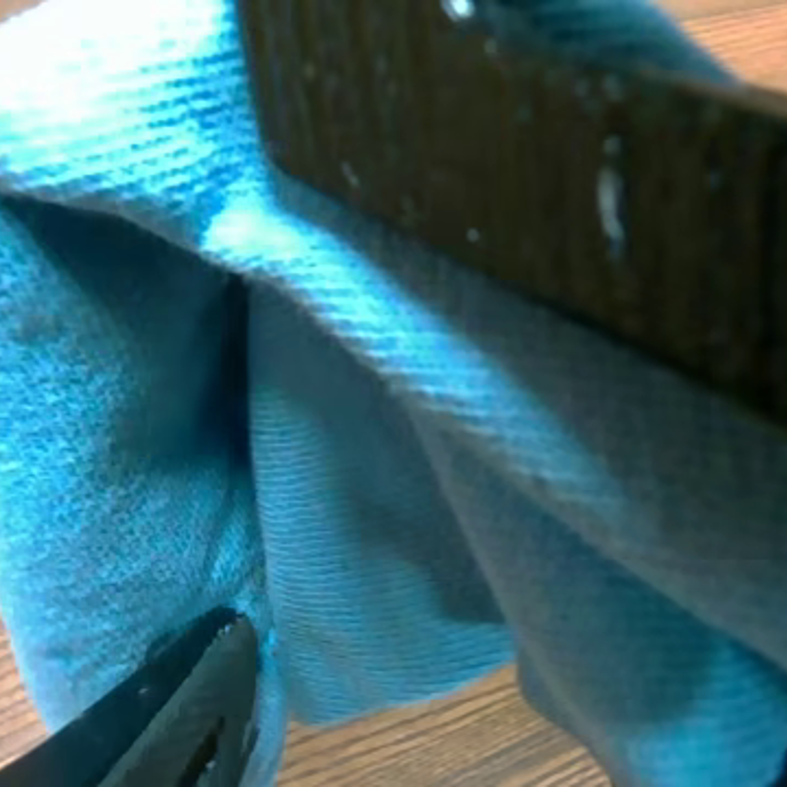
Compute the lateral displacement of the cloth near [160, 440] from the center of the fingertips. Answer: left 26 millimetres
